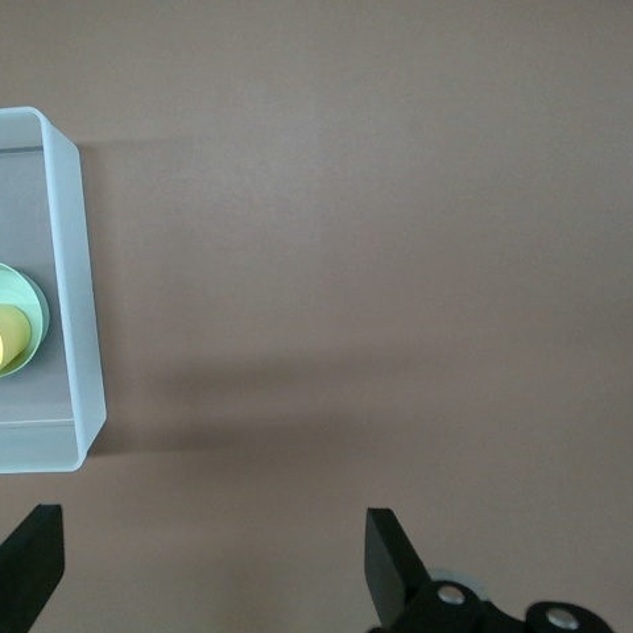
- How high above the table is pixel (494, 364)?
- Around 0 mm
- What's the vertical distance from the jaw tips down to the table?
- Around 388 mm
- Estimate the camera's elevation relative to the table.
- Around 540 mm
